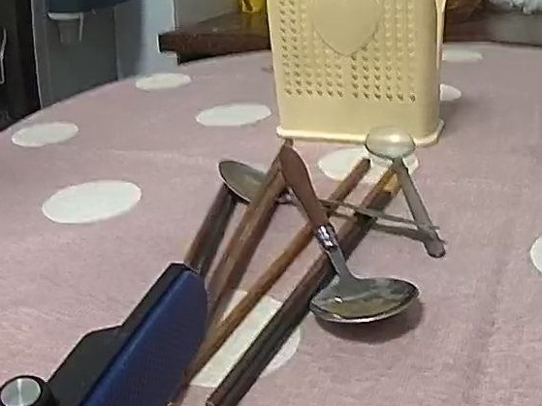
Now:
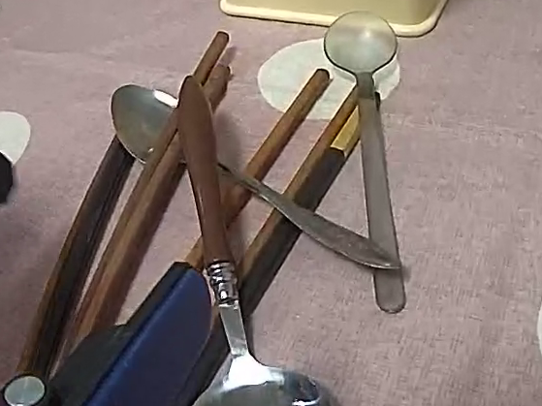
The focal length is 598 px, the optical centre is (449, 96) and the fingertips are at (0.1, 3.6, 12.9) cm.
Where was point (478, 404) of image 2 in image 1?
[501, 287]
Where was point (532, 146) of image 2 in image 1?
[513, 188]
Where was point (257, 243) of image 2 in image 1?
[343, 230]
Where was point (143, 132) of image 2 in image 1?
[248, 181]
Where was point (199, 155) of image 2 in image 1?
[300, 180]
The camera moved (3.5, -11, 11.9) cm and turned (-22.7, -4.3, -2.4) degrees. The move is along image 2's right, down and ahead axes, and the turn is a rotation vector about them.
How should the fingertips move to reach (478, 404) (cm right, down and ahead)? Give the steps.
Match in image 1: (501, 287)
Lens distortion: significant, but it mostly cancels in the depth
Corrected for the turn = (501, 287) rotated by (22.7, 4.3, 2.4) degrees = (541, 47)
Shift in y = 47 − 404 = -357 px
Pixels from centre = 47 − 96 = -49 px
Depth = (focal length × move down − pixels from centre × move ahead) / shift = (598 × (-11) − (-49) × 11.9) / (-357) = (-6578 − (-583.1)) / (-357) = -5994.9 / (-357) = 16.8 cm
Right of the camera ≈ 0.9 cm
Down from the camera ≈ 9.6 cm
Offset = (right, down, depth) − fingertips = (0.9, 9.6, 16.8) − (0.1, 3.6, 12.9) = (0.8, 6.0, 3.9) cm
Would the fingertips close on that exact spot? no
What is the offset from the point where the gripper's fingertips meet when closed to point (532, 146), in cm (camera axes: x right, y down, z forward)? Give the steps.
Match in image 1: (513, 188)
Lens distortion: small
Corrected for the turn = (513, 188) rotated by (22.7, 4.3, 2.4) degrees = (562, -49)
Shift in y = -49 − 146 = -195 px
Pixels from centre = -49 − 96 = -145 px
Depth = (focal length × move down − pixels from centre × move ahead) / shift = (598 × (-11) − (-145) × 11.9) / (-195) = (-6578 − (-1725.5)) / (-195) = -4852.5 / (-195) = 24.9 cm
Right of the camera = (x − centre x) × depth / focal length = (532 − 449) × 24.9 / 598 = 3.5 cm
Down from the camera = (y − centre y) × depth / focal length = (146 − 96) × 24.9 / 598 = 2.1 cm
Offset = (right, down, depth) − fingertips = (3.5, 2.1, 24.9) − (0.1, 3.6, 12.9) = (3.4, -1.5, 12.0) cm
Would the fingertips close on that exact spot? no
